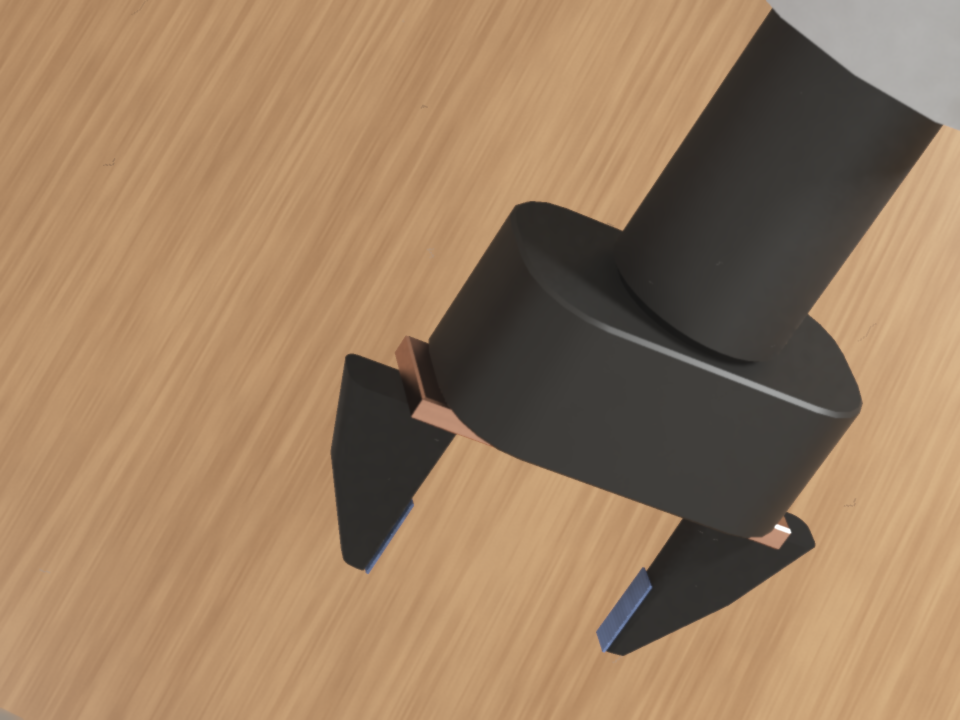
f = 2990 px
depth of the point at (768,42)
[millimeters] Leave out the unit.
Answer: 615
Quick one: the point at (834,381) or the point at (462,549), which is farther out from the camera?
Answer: point at (462,549)
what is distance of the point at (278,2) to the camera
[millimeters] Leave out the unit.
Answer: 926
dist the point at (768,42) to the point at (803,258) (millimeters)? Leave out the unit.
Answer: 46
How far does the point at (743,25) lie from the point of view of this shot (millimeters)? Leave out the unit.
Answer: 922
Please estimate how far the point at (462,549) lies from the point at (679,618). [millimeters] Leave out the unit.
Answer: 169
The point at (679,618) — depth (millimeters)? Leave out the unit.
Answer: 700
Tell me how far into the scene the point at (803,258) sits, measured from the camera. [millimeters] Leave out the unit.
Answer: 624
